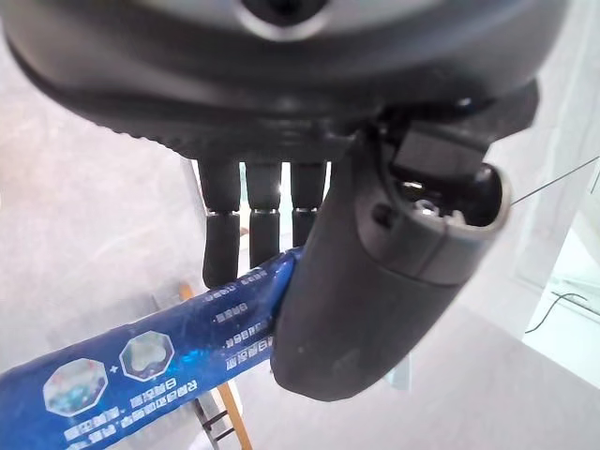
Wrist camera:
Q1. Along the camera's viewing axis, how much farther is the point at (271, 412) than the point at (22, 167) (centimetres)? Tell me briefly.
A1. 30.1 centimeters behind.

Q2. Along the camera's viewing axis, how much farther is the point at (571, 63) than the point at (51, 382) (centimetres)? Tell me briefly.
A2. 65.8 centimeters behind.

Q3. Along the camera's viewing axis, how much farther is the point at (25, 350) than the point at (238, 289) (centimetres)? Tell me briefly.
A3. 21.6 centimeters behind.

Q4. I want to know how far the point at (34, 241) is from the camera. [centimetres] Answer in a sentence.
A4. The camera is 28.4 centimeters from the point at (34, 241).

Q5. Straight-line distance, the point at (34, 241) to the point at (25, 350) (centimetres)? Tell me briefly.
A5. approx 13.2 centimeters

